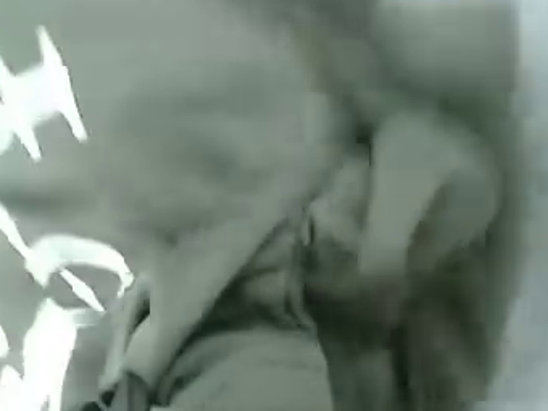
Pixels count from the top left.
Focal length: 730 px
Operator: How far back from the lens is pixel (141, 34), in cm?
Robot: ~15.8 cm
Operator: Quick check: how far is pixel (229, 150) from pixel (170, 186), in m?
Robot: ~0.015 m
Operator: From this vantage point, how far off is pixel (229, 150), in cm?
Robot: ~15.2 cm
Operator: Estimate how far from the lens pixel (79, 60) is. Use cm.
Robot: ~16.1 cm
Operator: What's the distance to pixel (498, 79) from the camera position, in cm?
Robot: ~21.2 cm
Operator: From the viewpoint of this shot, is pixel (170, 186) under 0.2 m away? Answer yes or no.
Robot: Yes
